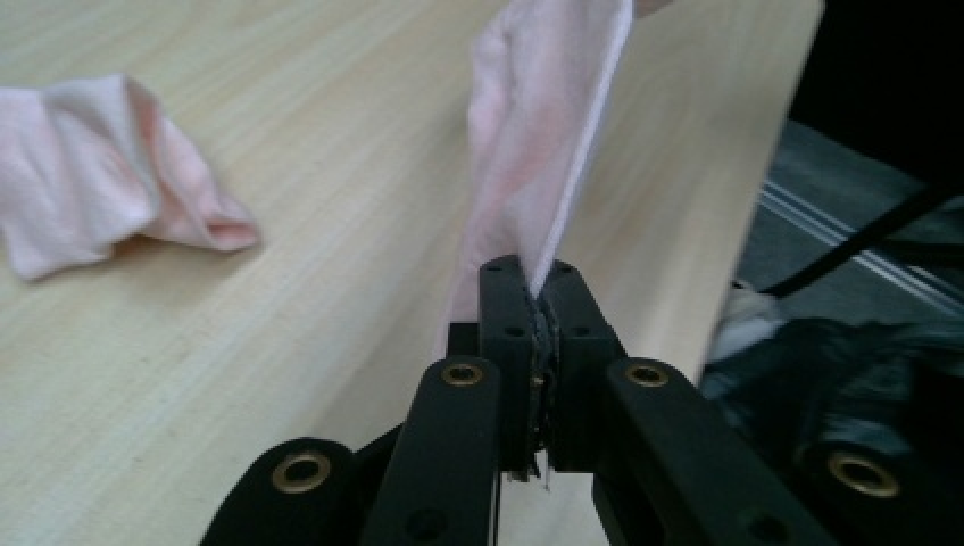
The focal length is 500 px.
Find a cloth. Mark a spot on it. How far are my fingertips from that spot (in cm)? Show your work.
Where the fingertips would meet: at (524, 306), depth ~ 11.4 cm
Cloth: at (105, 174), depth ~ 13.6 cm
Forward = object depth - fingertip depth = 13.6 - 11.4 = 2.2 cm
Right of the fingertips ~ -11.4 cm
Down from the fingertips ~ -3.5 cm
Total distance = sqrt(forward**2 + right**2 + down**2) = sqrt(2.2**2 + (-11.4)**2 + (-3.5)**2) = 12.1 cm
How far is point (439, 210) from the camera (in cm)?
19.3
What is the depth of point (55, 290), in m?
0.15
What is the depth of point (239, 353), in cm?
15.3
